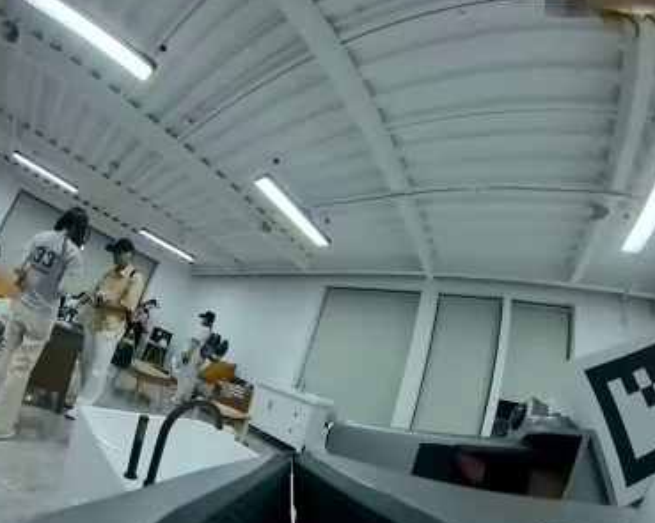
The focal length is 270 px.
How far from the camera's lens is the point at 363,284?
4211 millimetres

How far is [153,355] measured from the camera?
432.4 centimetres

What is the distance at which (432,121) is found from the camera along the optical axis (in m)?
1.959

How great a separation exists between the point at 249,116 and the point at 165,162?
1527 mm

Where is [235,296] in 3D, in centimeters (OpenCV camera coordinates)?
(-191.7, 70.2, 533.0)

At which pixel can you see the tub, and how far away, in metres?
(105,444), 0.564 metres

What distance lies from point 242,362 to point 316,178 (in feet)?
11.300

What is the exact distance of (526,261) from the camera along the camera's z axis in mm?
2987

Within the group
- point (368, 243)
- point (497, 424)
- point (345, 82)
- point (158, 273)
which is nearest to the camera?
point (345, 82)

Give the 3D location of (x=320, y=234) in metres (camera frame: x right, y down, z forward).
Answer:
(-0.080, -0.312, 3.168)

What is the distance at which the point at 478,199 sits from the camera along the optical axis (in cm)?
247.6

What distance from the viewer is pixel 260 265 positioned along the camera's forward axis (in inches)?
207.73

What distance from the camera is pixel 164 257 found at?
191.85 inches

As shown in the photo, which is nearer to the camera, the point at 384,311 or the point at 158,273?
the point at 384,311

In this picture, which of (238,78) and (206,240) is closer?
(238,78)

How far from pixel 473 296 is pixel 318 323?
2.324 meters

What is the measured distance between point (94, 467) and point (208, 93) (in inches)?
105.06

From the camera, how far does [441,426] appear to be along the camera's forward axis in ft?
8.923
